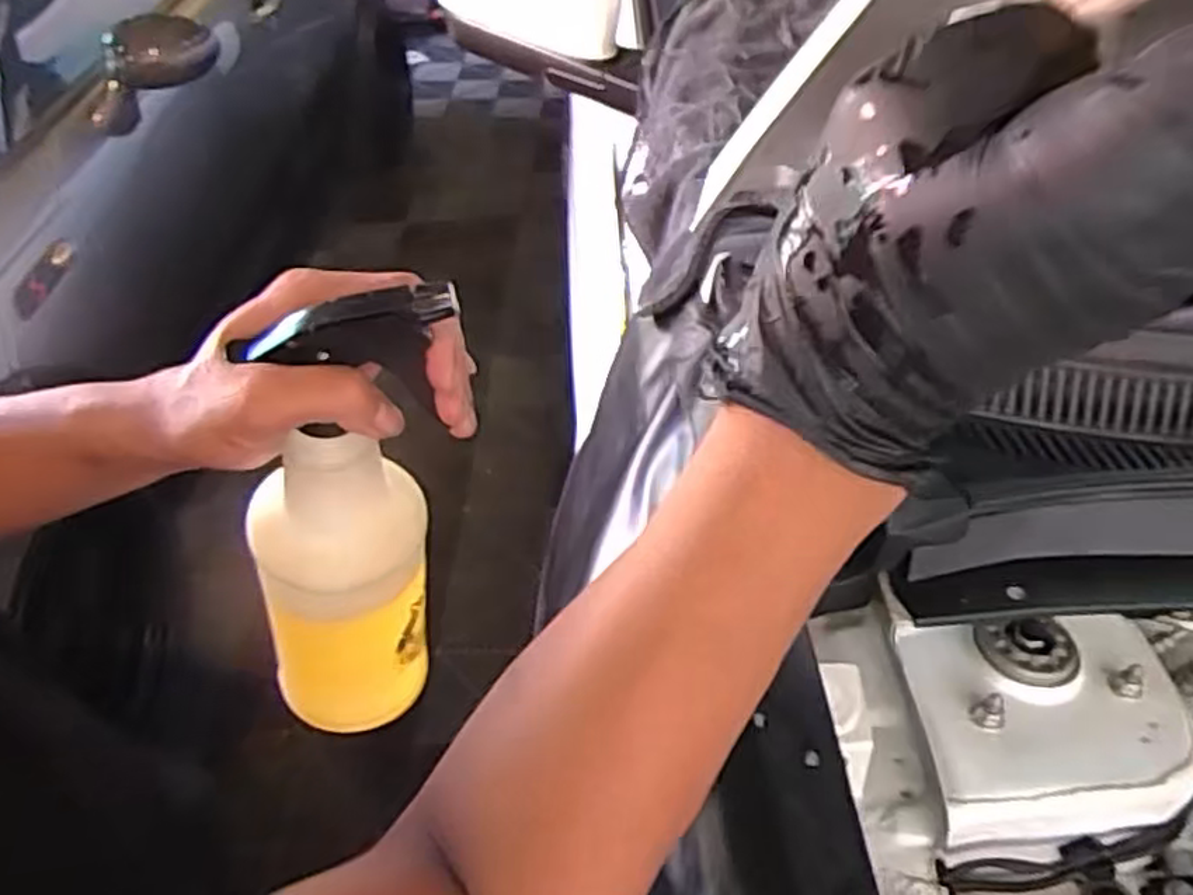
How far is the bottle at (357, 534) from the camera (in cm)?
44.5
